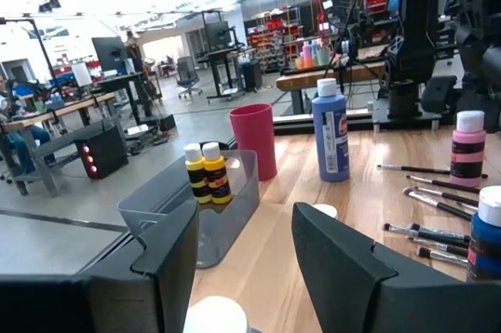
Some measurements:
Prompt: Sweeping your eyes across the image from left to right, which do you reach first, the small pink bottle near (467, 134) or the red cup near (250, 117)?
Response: the red cup

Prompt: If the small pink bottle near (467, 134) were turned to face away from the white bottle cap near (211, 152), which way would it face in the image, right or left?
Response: right

